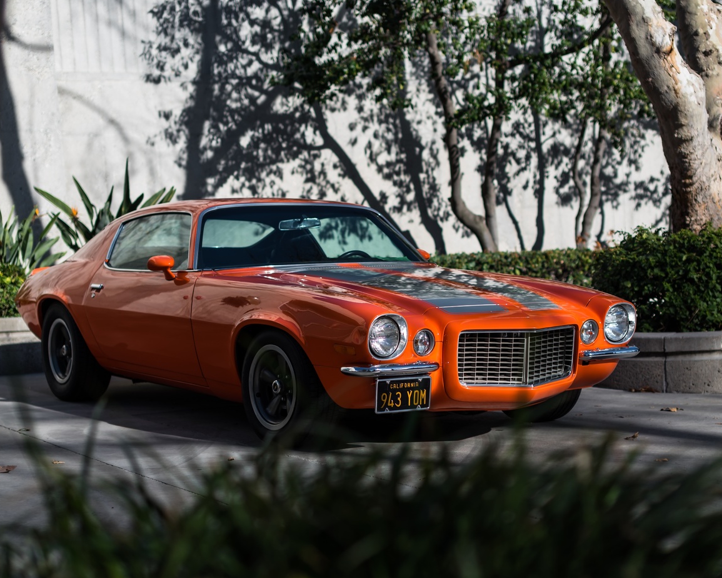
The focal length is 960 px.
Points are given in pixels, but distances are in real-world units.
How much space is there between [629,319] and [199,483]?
9.64 feet

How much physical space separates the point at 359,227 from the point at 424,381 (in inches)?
79.8

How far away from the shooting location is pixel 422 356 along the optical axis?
502 centimetres

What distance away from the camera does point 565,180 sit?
1681 cm

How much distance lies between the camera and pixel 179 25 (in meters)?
13.6

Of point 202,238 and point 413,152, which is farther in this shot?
point 413,152

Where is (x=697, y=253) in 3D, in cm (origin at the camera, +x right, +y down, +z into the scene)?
(270, -28, 768)

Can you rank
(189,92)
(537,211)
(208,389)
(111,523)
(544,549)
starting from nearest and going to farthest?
(544,549), (111,523), (208,389), (189,92), (537,211)

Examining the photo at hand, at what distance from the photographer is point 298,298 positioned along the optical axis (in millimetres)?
5231

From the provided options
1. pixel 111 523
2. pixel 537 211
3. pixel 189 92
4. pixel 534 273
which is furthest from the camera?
pixel 537 211

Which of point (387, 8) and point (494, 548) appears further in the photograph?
point (387, 8)

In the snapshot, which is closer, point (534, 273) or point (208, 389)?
point (208, 389)

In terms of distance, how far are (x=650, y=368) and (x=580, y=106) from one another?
1010 centimetres

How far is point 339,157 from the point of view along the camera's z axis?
14720 millimetres

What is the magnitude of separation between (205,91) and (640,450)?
489 inches

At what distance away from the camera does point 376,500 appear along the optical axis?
2.04 m

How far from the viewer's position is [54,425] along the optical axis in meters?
6.27

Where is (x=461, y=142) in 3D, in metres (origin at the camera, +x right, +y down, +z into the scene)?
(1.65, -2.40, 15.69)

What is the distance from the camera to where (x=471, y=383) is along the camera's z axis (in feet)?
17.1

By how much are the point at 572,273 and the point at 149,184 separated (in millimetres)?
5984

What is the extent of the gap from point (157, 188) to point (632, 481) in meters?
12.1

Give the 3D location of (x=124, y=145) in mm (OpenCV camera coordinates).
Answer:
(-3287, -1991, 13245)

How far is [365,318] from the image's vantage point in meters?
4.91
